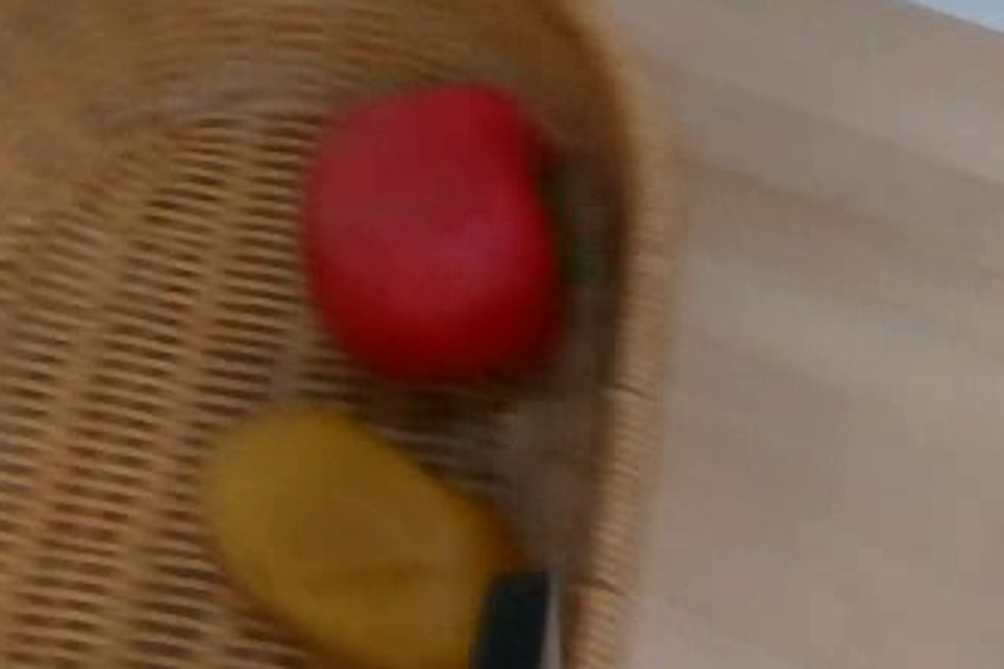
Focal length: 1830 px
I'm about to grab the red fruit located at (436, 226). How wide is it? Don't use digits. sixty-one millimetres
